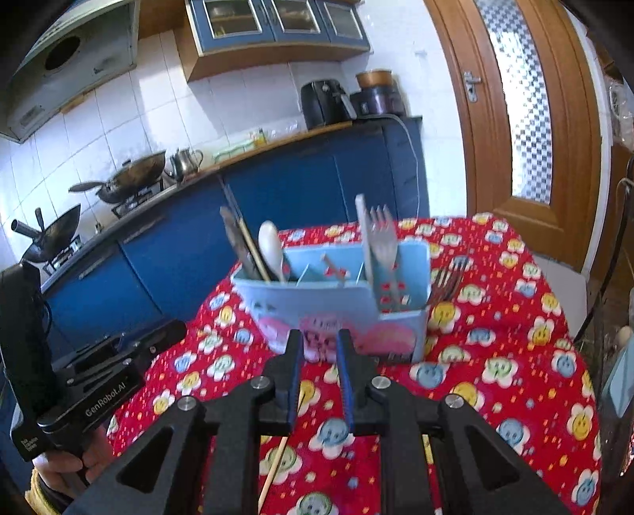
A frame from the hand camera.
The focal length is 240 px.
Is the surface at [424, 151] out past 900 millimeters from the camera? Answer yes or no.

Yes

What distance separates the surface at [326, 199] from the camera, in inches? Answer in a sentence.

The range from the camera to the surface at [326, 199] is 38.0 inches.

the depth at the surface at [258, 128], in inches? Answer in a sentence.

The depth of the surface at [258, 128] is 44.3 inches.

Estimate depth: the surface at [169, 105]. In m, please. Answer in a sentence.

From the lens, the surface at [169, 105] is about 0.810 meters away.

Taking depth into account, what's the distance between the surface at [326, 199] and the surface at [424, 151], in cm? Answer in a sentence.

Measured in 3D, the distance from the surface at [326, 199] to the surface at [424, 151] is 87.7 centimeters.

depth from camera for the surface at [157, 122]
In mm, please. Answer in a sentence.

The distance between the lens and the surface at [157, 122] is 810 millimeters.

